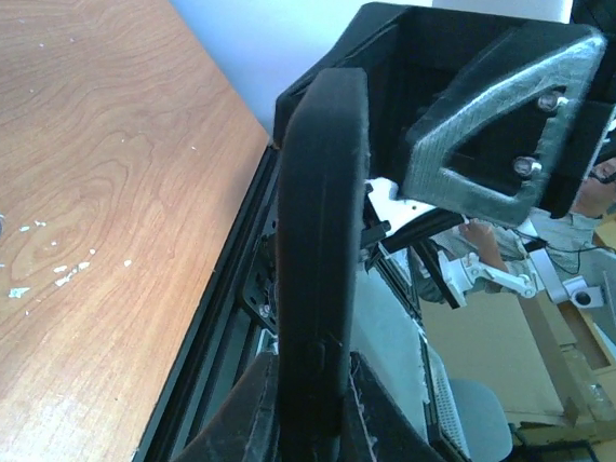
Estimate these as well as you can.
Give me the range from the camera to point (45, 311). Measure in centimeters. Return JSON.
Answer: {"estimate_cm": 27.4}
From the camera, how far is point (27, 120)? Measure in centimeters. Return JSON.
Answer: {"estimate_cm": 32.2}
If I'm looking through this camera, how far away is point (348, 246)? Measure in centimeters. Return JSON.
Answer: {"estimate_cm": 6.4}
Of point (110, 371) and point (476, 44), which lies nearer to the camera? Return JSON.
Answer: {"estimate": "point (476, 44)"}
I want to know how far point (44, 366) is from the camera. Measure in centimeters. Return JSON.
Answer: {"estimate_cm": 25.9}
How far back from the lens is point (512, 65)? Measure in centimeters. Return JSON.
Answer: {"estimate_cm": 11.2}
